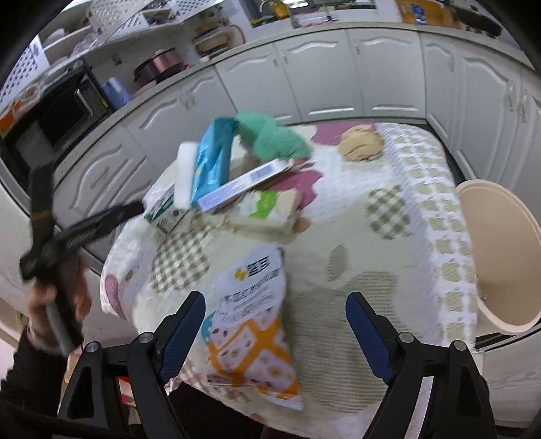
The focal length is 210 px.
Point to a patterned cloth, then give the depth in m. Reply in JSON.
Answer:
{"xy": [372, 257], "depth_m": 0.169}

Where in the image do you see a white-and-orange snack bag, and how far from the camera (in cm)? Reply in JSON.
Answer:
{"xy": [254, 321], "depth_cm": 13.1}

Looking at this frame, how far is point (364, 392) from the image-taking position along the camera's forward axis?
0.357 ft

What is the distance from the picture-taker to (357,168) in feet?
0.781

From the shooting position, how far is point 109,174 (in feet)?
1.900

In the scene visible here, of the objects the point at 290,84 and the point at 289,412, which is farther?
the point at 290,84

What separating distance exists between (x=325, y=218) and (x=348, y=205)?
0.030 metres

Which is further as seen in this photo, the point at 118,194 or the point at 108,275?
the point at 118,194

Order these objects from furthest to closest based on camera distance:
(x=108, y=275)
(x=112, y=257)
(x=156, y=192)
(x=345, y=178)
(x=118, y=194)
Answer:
(x=118, y=194) → (x=156, y=192) → (x=112, y=257) → (x=108, y=275) → (x=345, y=178)

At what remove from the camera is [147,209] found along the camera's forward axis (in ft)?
1.238

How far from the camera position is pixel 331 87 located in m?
1.047

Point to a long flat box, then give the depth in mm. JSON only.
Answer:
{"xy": [243, 186], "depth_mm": 238}

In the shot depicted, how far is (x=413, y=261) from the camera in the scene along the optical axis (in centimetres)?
15.1

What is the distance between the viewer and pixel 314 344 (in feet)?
0.476

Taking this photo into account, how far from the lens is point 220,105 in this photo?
3.888ft

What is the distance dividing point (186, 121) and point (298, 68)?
77.1cm

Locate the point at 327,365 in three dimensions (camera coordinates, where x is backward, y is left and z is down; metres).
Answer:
(-0.132, -0.041, 0.094)

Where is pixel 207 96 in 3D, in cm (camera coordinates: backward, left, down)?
(-105.0, 41.1, -91.2)

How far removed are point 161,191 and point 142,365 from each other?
1.399 ft

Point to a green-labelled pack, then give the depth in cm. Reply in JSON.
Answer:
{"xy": [267, 209], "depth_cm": 21.8}

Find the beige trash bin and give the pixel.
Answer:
(500, 257)

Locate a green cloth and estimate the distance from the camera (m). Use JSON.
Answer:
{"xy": [274, 135], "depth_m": 0.247}

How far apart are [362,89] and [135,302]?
1.513 m
